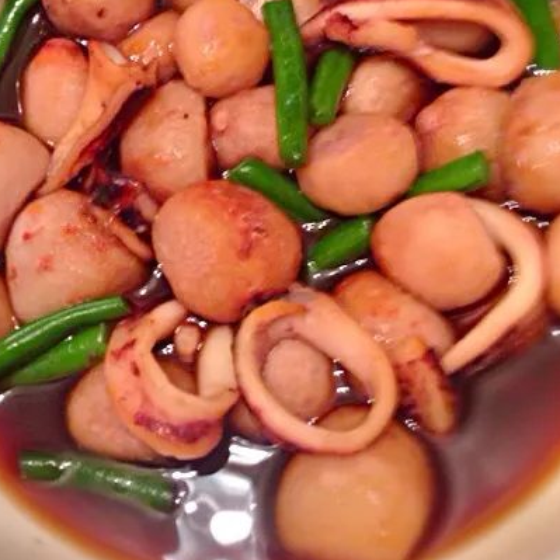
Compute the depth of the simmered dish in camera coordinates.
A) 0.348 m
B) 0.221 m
A
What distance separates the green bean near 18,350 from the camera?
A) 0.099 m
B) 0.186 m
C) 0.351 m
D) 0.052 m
C
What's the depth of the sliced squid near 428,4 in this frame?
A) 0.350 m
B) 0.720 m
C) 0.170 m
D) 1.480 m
A
